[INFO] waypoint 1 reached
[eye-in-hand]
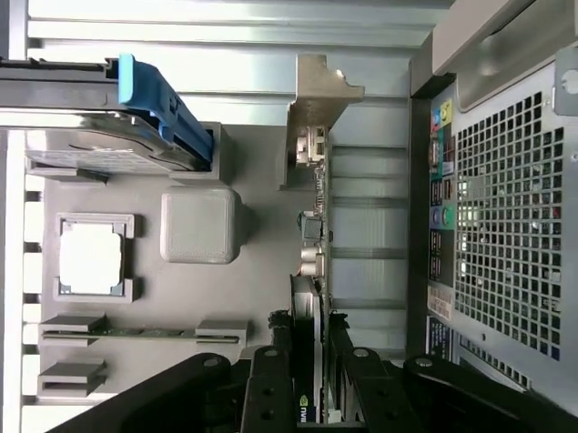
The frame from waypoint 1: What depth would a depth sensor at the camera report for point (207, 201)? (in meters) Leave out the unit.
0.133
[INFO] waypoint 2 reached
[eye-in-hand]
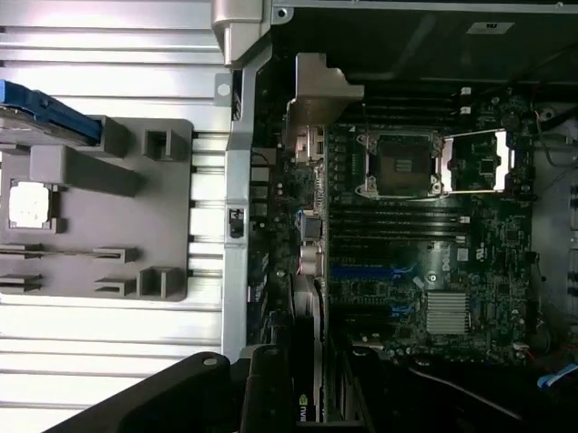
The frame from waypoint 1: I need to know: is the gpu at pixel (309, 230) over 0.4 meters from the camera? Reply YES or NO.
NO.
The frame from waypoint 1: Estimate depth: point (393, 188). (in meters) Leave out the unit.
0.279
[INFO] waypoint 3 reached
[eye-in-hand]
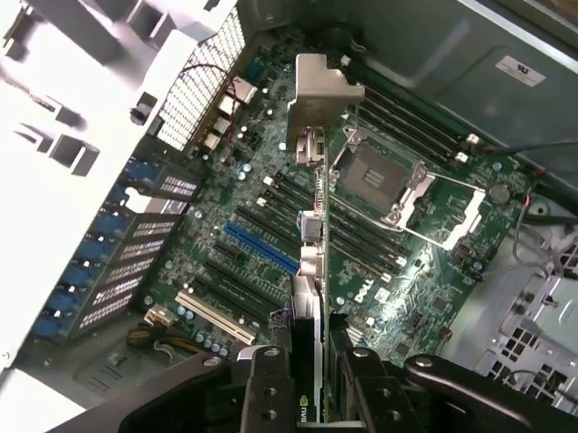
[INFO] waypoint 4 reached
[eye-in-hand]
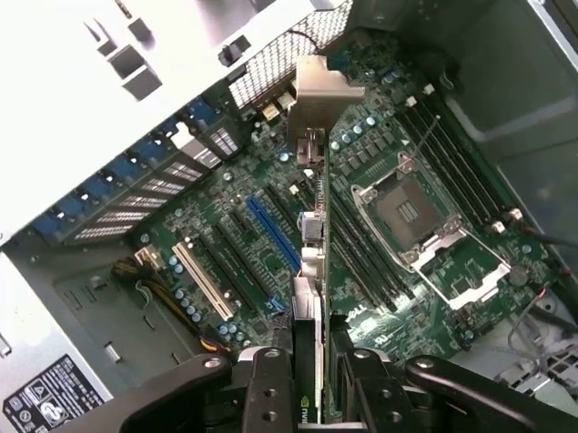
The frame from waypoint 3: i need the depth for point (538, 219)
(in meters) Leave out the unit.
0.366
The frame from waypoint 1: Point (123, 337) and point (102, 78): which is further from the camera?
point (123, 337)
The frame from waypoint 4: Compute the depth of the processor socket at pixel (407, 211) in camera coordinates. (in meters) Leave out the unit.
0.347
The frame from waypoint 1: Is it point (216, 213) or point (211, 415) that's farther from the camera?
point (216, 213)
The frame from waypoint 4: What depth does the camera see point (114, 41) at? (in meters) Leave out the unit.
0.354
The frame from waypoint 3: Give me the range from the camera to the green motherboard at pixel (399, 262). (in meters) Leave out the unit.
0.340
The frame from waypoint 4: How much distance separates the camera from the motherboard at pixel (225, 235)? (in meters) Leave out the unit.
0.340
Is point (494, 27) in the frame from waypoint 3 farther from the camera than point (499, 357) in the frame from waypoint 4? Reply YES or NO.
NO.
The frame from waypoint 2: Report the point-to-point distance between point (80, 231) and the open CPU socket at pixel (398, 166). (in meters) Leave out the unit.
0.364
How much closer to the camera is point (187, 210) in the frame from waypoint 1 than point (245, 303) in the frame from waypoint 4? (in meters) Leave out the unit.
0.210
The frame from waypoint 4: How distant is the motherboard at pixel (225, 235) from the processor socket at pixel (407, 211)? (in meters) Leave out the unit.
0.177
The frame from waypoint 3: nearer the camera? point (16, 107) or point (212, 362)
point (212, 362)
